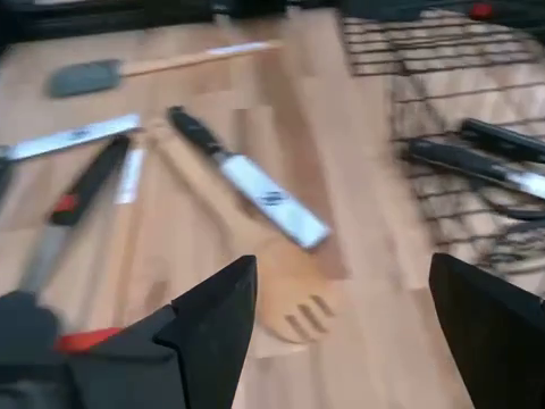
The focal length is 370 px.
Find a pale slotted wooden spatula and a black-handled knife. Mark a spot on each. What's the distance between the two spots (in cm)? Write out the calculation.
Pale slotted wooden spatula: at (296, 291), depth: about 28.8 cm
Black-handled knife: at (74, 202), depth: about 32.2 cm
Offset in the image plane: about 21.0 cm
Depth offset = 32.2 - 28.8 = 3.4 cm
Total distance = sqrt(offset in the image plane^2 + depth offset^2) = sqrt(21.0^2 + 3.4^2) = 21.3 cm
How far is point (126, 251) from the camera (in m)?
0.313
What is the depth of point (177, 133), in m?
0.396
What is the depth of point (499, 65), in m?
0.460
